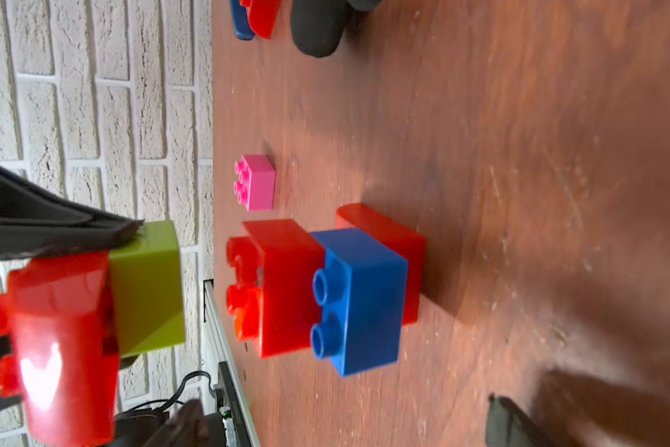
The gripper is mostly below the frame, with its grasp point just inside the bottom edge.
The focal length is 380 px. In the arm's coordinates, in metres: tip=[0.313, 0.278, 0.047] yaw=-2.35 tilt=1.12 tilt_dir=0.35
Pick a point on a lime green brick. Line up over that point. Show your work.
Lime green brick: pixel (149, 284)
Spot straight below the gripper: (464, 384)
Error right in the image ≈ -0.051 m
Error up in the image ≈ 0.025 m
Image right, in the arm's axes = (cos(yaw), sin(yaw)) = (cos(-2.35), sin(-2.35)) = (-0.703, -0.711)
Image up, in the arm's axes = (-sin(yaw), cos(yaw)) = (0.711, -0.703)
Move = error right × image right + error up × image up = -0.051 × (-0.703, -0.711) + 0.025 × (0.711, -0.703) = (0.054, 0.019) m
New position = tip + move = (0.313, 0.278) + (0.054, 0.019) = (0.367, 0.297) m
Distance to move = √(0.054² + 0.019²) = 0.057 m
Lined up already (within 0.02 m)? 0.057 ≥ 0.02, so no
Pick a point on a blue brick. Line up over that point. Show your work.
Blue brick: pixel (359, 301)
Spot straight below the gripper: (464, 384)
Error right in the image ≈ -0.008 m
Error up in the image ≈ 0.026 m
Image right, in the arm's axes = (cos(yaw), sin(yaw)) = (cos(-2.35), sin(-2.35)) = (-0.703, -0.711)
Image up, in the arm's axes = (-sin(yaw), cos(yaw)) = (0.711, -0.703)
Move = error right × image right + error up × image up = -0.008 × (-0.703, -0.711) + 0.026 × (0.711, -0.703) = (0.024, -0.013) m
New position = tip + move = (0.313, 0.278) + (0.024, -0.013) = (0.337, 0.265) m
Distance to move = √(0.024² + (-0.013)²) = 0.027 m
Lined up already (within 0.02 m)? 0.027 ≥ 0.02, so no
